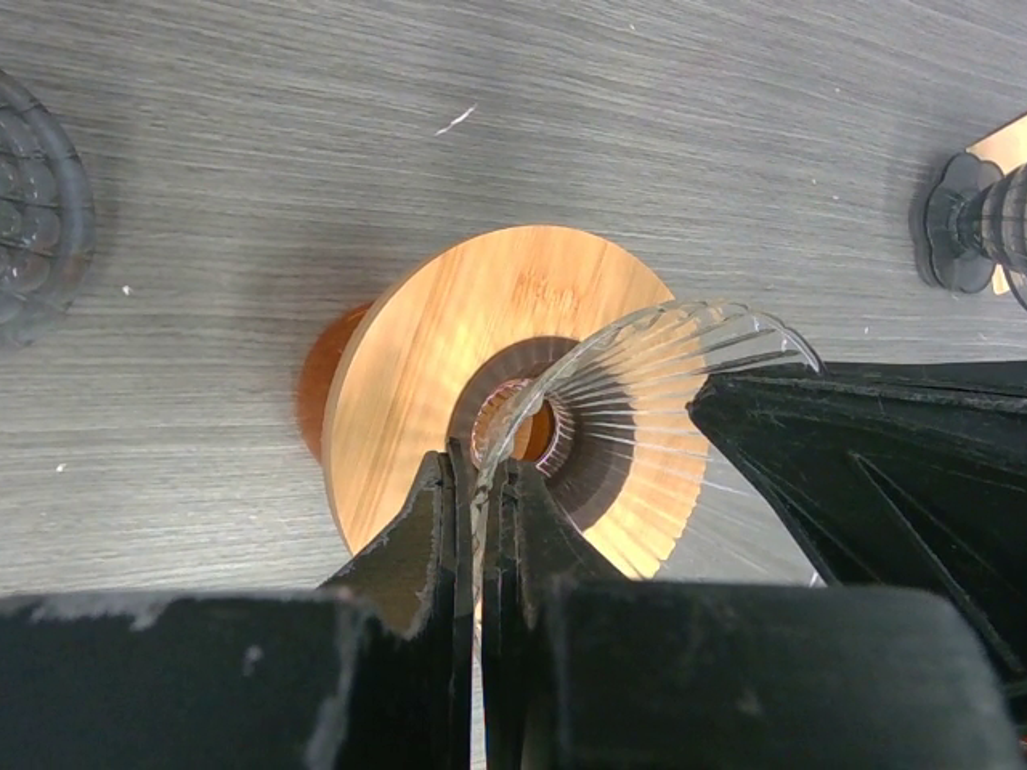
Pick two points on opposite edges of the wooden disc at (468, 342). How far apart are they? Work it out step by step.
True size ≈ 9.6 cm
Endpoints: (322, 462), (599, 237)
Apparent size = √((599 − 322)² + (462 − 237)²) = 357 px
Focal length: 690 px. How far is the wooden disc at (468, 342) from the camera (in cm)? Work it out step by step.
Depth = focal length × true size ÷ apparent size = 690 × 9.6 ÷ 357 = 18.6 cm
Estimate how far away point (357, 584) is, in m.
0.079
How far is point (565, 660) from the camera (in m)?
0.033
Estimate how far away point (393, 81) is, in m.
0.305
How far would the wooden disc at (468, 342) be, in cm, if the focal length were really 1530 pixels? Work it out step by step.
Depth = focal length × true size ÷ apparent size = 1530 × 9.6 ÷ 357 = 41.1 cm
